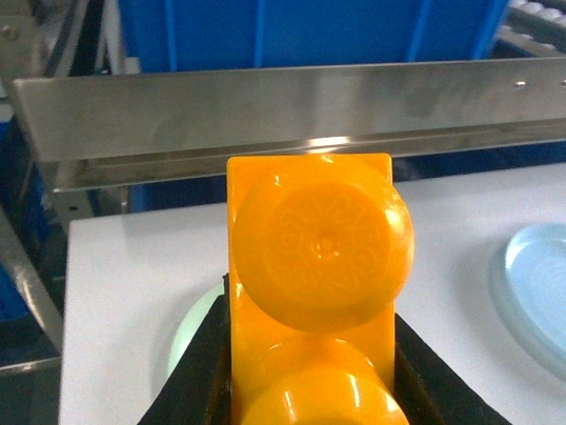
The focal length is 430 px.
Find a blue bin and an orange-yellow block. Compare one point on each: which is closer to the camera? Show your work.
Blue bin: at (204, 13), depth ≈ 29.7 cm
Orange-yellow block: at (321, 234), depth ≈ 6.4 cm
Compare the depths: 6.4 < 29.7
Closer to the camera: orange-yellow block
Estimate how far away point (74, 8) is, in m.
0.506
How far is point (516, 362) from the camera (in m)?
0.378
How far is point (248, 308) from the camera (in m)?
0.076
